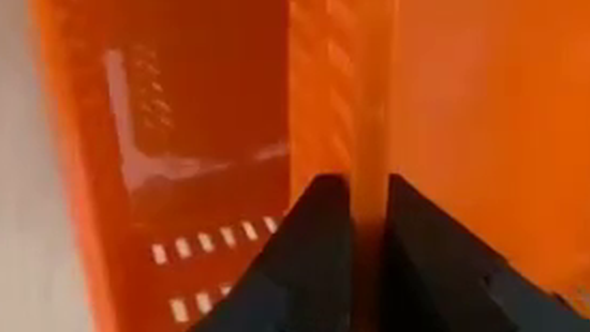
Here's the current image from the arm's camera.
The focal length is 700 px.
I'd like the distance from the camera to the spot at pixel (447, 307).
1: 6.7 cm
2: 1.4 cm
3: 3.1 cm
1
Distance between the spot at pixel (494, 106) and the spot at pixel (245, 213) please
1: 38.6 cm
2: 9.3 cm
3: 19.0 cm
2
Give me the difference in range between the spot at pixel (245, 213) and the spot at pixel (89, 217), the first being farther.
3.0 cm.
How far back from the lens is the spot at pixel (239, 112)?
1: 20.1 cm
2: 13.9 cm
1
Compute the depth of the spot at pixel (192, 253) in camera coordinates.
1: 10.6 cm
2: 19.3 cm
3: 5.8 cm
2
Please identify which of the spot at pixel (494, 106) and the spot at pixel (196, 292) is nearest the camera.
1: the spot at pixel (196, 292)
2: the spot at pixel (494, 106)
1
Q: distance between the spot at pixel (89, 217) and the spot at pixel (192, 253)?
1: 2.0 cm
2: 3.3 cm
2
